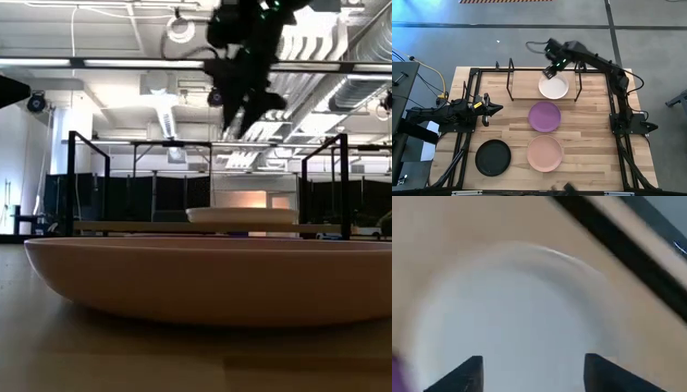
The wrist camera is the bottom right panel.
> Along the gripper's pointing direction, how far is the fingertip plane from the plate located at <515, 335>?
(A) 14.3 centimeters
(B) 8.9 centimeters
(A) 14.3 centimeters
> What's the sideways correction so the jaws line up with the plate located at <515, 335>? Give it in centimeters.
0.4 centimeters left
